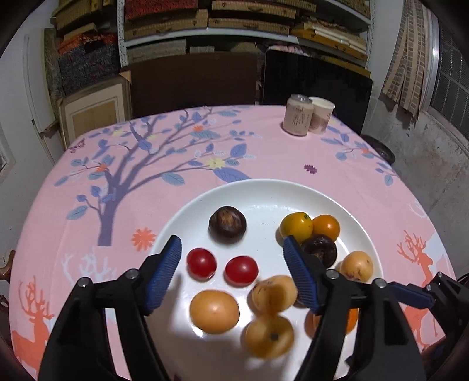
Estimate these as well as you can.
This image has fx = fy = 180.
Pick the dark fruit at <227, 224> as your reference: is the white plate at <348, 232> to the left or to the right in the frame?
right
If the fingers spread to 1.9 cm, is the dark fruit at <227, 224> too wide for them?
yes
